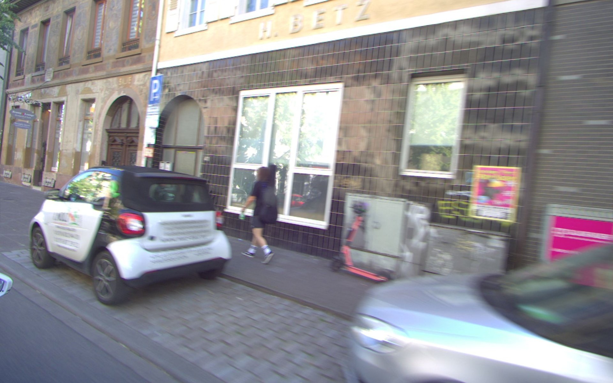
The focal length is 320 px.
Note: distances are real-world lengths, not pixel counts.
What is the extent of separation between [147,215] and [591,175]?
6.03 meters

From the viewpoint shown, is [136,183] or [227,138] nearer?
[136,183]

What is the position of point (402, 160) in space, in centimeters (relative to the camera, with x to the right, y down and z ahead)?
(181, -73, 605)

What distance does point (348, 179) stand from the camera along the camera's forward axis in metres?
6.43

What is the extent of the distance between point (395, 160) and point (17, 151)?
61.3 feet

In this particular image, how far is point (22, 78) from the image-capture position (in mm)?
15525

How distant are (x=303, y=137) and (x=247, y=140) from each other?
1.68 m

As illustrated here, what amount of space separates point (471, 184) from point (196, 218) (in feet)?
14.4

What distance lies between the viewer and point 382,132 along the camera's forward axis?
6091 mm

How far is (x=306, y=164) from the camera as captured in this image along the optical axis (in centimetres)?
713

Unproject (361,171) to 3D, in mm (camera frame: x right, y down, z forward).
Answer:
(1073, -555, 6282)

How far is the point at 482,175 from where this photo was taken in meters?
5.22

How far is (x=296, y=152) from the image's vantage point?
7223mm

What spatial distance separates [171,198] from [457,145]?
478cm

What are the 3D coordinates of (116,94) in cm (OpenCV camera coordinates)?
(-676, -359, 1113)

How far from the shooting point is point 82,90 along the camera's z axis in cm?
1235

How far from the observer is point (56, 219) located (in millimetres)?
4192

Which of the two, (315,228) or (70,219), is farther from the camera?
(315,228)

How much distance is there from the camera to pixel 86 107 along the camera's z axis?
1262cm

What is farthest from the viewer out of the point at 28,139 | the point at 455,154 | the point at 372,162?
the point at 28,139

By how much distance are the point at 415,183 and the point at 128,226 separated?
4585 millimetres

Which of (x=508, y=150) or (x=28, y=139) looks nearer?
(x=508, y=150)

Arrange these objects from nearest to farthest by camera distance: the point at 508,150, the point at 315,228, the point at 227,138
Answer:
the point at 508,150 < the point at 315,228 < the point at 227,138
